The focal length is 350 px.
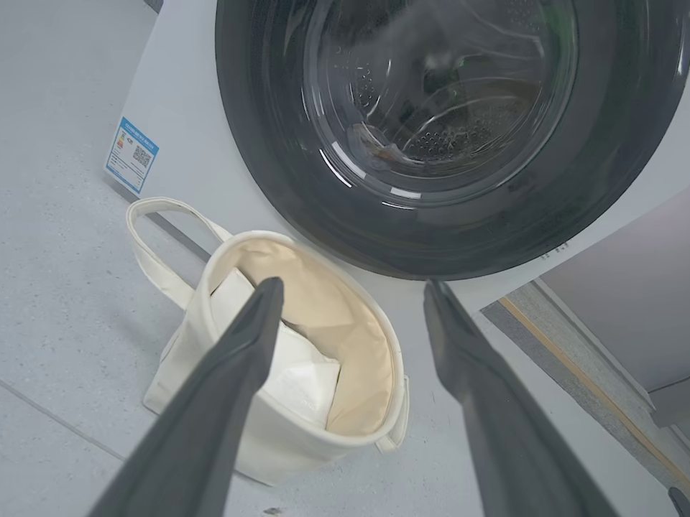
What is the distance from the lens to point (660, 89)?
306mm

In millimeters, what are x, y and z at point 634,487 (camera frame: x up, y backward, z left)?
(-868, -1235, -1085)

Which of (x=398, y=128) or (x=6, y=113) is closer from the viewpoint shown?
(x=398, y=128)

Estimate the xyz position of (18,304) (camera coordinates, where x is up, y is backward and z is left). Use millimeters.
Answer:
(-59, -460, 419)

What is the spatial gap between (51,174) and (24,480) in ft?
1.49

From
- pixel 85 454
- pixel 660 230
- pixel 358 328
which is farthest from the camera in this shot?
pixel 660 230

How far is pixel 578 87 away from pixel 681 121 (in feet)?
0.37

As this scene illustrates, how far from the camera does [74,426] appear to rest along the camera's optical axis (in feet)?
1.40

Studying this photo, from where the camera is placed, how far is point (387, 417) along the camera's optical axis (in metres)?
0.45

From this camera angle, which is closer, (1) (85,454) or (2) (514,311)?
(1) (85,454)

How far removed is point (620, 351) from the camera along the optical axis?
155.7 cm

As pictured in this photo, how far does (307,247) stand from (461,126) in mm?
277

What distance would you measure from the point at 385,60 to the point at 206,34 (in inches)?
8.76

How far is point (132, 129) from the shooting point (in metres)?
0.55

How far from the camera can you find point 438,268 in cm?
47.0

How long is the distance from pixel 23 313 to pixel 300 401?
38.1 cm

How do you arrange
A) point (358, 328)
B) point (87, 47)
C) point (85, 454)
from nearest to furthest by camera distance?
point (85, 454) < point (358, 328) < point (87, 47)

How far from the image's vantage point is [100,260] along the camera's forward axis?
55.5cm

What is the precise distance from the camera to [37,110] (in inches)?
25.05

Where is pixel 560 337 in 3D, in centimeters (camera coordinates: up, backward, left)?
(-31.8, -135.5, -85.5)

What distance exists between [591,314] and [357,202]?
151.1cm

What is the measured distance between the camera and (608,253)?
1320 mm
